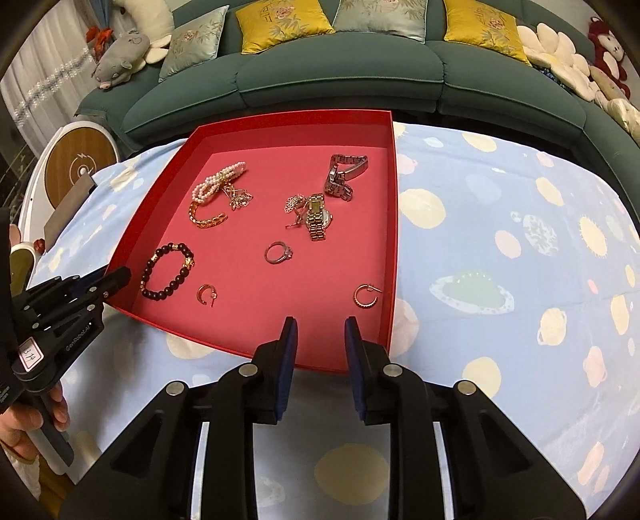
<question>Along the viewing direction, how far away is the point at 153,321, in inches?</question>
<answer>~7.3 in</answer>
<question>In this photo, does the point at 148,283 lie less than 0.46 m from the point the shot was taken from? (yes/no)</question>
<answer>yes</answer>
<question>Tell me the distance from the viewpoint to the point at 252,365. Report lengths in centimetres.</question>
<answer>~7.9 cm</answer>
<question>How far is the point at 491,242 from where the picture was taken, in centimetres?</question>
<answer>~17.8 cm</answer>
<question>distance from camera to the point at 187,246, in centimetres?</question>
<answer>~21.8 cm</answer>
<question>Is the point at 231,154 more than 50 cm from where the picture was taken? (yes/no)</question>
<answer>no</answer>
